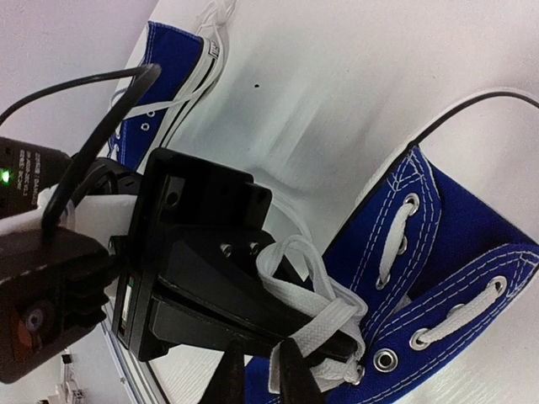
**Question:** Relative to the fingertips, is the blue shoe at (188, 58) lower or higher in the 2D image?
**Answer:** Higher.

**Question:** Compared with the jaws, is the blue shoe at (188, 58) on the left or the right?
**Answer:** Left.

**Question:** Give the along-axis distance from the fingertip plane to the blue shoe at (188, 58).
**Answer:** 8.5 in.

